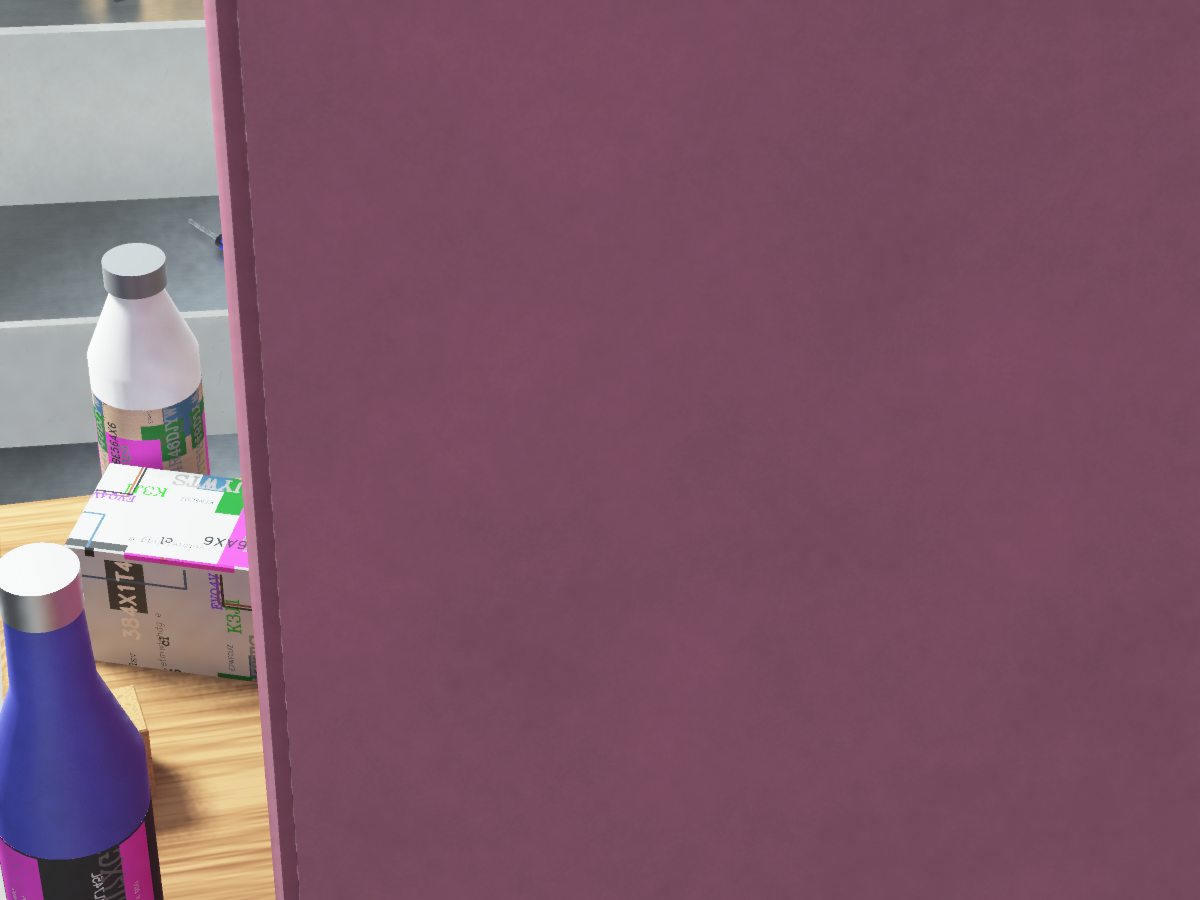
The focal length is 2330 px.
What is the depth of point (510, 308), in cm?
43.4
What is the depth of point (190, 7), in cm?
201.5
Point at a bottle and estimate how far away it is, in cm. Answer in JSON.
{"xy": [145, 370], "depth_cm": 111.5}
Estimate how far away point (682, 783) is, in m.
0.517
